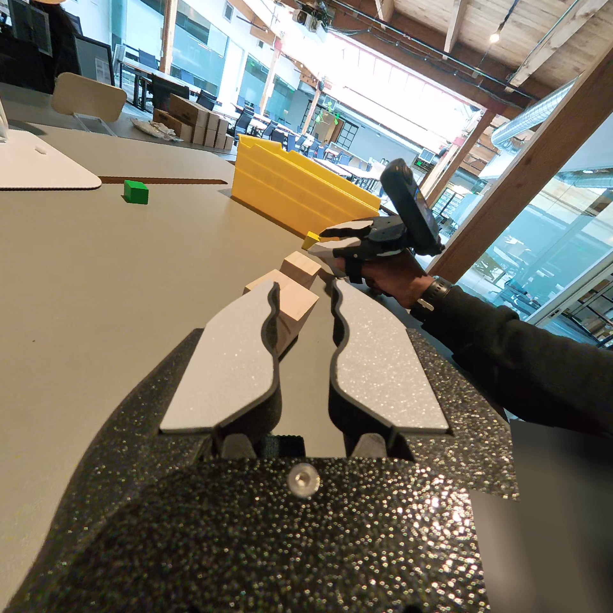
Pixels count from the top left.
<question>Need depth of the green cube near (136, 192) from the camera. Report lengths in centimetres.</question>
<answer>roughly 31.7 centimetres</answer>
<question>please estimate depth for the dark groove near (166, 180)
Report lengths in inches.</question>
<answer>roughly 16.5 inches</answer>
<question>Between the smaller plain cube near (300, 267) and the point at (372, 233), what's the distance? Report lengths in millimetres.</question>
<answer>roughly 151 millimetres</answer>
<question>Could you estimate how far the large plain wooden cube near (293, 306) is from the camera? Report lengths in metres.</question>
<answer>roughly 0.210 metres</answer>
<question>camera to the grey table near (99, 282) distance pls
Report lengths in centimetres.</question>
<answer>roughly 20.9 centimetres</answer>
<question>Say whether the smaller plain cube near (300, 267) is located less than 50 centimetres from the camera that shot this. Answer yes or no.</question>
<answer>yes</answer>
